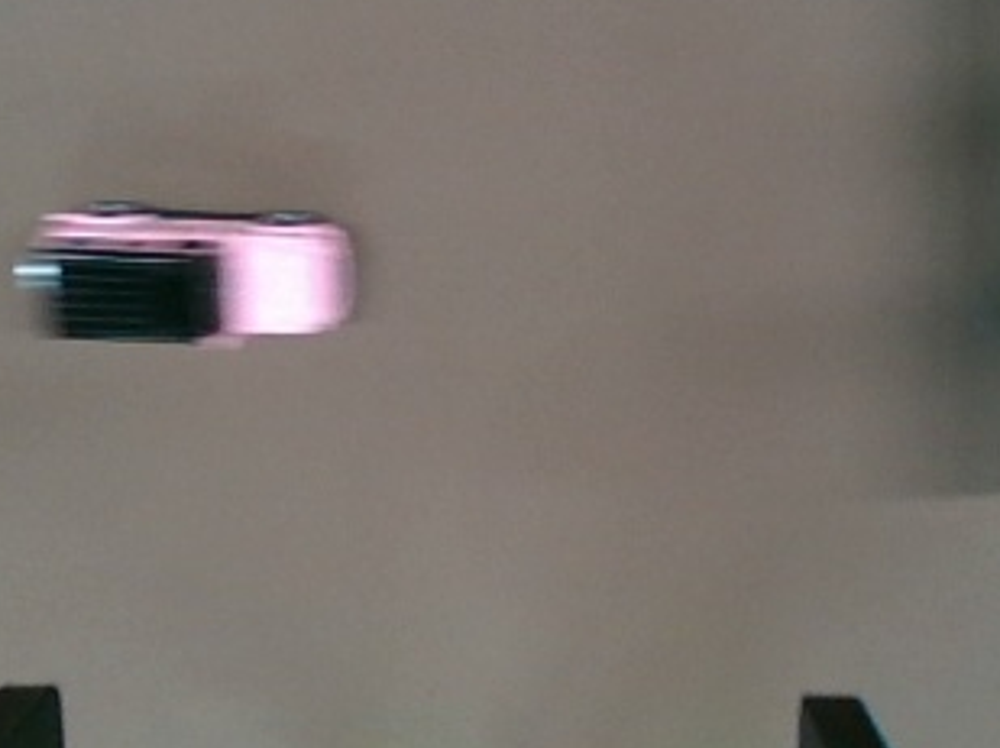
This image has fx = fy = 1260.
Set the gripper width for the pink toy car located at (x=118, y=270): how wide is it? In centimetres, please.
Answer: approx. 6 cm
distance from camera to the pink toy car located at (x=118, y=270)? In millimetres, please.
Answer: approx. 561 mm
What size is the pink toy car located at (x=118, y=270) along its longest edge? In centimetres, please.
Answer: approx. 16 cm
